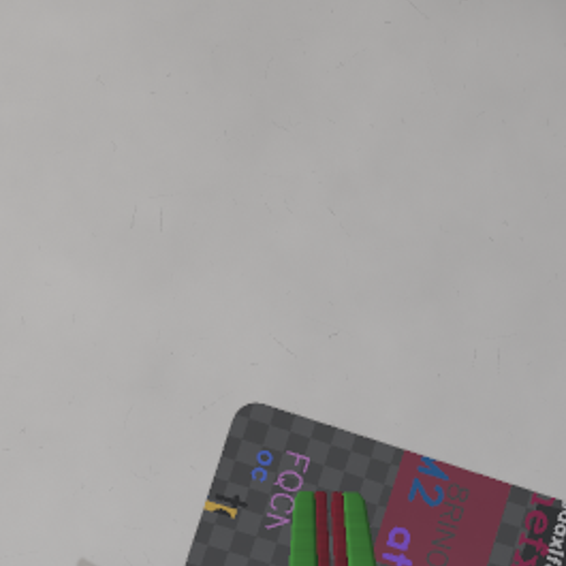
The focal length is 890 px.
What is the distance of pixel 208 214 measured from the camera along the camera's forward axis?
0.41 m

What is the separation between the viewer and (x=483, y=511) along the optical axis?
41.9cm

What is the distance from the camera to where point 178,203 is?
0.41 metres

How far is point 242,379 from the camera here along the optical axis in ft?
1.33

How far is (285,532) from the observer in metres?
0.40

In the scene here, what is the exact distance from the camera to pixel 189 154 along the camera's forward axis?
1.346ft

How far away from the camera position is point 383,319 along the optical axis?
419mm

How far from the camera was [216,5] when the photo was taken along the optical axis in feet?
1.37
